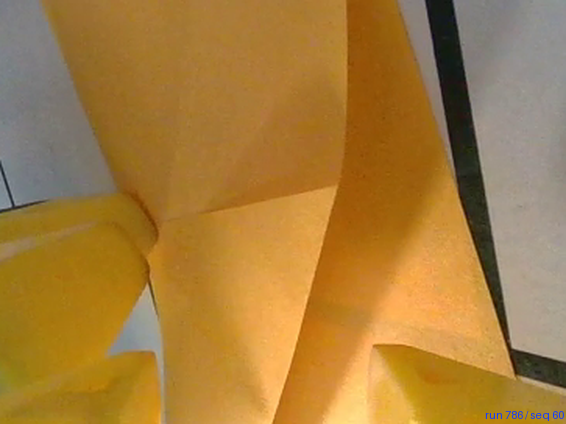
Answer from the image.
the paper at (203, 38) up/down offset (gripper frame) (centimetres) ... 4.0 up
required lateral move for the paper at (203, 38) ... left
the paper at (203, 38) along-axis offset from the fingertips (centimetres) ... 4.4
